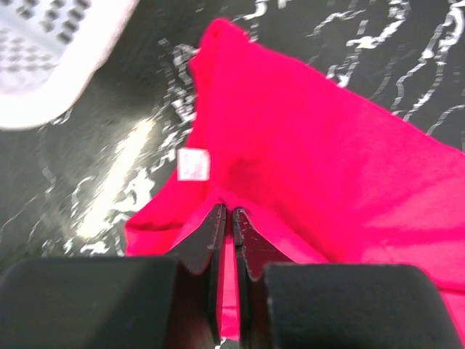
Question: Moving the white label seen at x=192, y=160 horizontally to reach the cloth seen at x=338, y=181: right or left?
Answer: right

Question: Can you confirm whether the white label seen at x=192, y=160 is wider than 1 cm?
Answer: Yes

